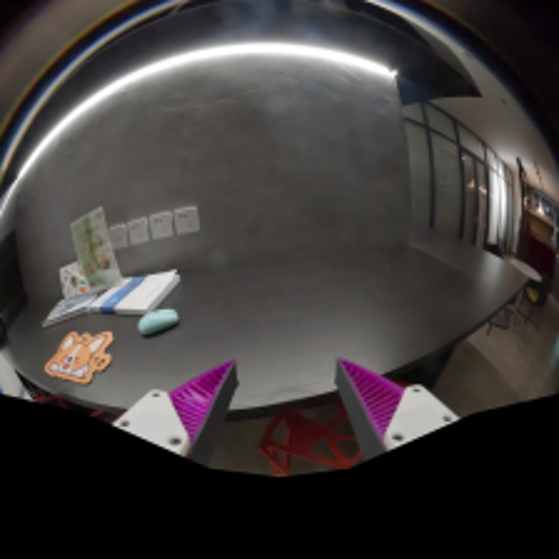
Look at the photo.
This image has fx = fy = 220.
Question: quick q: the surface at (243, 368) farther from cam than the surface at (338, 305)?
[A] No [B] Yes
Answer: [A]

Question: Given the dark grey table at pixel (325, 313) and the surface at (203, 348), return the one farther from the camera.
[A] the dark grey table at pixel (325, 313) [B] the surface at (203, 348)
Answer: [A]

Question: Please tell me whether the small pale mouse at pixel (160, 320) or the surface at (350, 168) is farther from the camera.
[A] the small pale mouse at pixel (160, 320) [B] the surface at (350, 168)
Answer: [B]

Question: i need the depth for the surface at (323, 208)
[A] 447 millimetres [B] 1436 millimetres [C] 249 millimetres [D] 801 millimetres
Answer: [D]

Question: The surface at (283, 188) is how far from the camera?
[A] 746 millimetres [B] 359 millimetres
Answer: [A]

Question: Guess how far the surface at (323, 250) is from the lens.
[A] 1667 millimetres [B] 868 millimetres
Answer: [B]

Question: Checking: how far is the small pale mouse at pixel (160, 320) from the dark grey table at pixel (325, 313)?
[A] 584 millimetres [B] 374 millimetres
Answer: [B]

